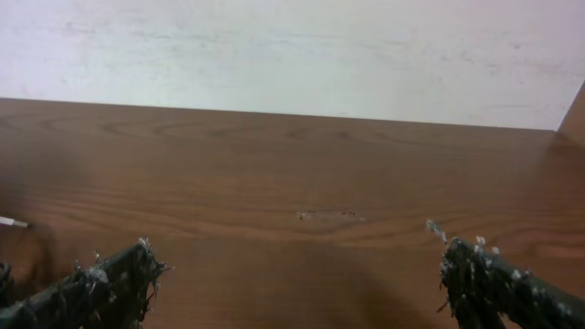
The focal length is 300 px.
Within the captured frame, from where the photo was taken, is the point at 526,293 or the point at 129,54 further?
the point at 129,54

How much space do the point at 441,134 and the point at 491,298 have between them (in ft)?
1.874

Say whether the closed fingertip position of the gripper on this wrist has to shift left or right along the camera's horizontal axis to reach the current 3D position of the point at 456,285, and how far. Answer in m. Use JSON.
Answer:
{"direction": "right", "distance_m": 0.047}

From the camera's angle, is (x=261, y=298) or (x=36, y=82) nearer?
(x=261, y=298)

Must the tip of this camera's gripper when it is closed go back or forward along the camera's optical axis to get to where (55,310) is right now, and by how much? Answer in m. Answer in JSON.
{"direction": "back", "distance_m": 0.032}

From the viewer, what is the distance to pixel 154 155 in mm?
454

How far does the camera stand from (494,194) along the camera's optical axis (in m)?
0.418

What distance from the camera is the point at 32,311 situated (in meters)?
0.061

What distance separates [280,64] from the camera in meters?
0.565

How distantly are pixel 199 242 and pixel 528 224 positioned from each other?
0.398m

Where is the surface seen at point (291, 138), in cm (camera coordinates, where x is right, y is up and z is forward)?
(0.3, 4.3, 52.6)

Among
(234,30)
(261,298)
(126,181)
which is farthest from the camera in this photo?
(234,30)

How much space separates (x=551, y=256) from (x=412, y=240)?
15.1 centimetres

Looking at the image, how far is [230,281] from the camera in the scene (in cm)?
27.7

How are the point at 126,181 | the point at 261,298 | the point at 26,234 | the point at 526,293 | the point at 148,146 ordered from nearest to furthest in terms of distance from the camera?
the point at 526,293 < the point at 261,298 < the point at 26,234 < the point at 126,181 < the point at 148,146

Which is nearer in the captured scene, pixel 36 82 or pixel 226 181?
pixel 226 181

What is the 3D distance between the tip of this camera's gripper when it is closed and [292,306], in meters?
0.187

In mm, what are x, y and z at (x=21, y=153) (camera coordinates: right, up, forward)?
(-403, 15, 441)

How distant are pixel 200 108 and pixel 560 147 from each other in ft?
2.314

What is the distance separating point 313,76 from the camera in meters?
0.574

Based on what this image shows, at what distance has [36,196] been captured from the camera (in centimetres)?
36.2

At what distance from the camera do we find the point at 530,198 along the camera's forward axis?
1.352 feet

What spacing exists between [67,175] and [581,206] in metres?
0.706

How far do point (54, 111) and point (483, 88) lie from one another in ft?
2.750

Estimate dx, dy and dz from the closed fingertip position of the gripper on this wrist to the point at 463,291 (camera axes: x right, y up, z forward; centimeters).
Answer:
(4.6, 0.1, -1.7)

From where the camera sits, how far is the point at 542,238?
34.8 centimetres

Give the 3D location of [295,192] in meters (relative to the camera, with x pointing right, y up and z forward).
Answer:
(0.008, -0.039, 0.397)
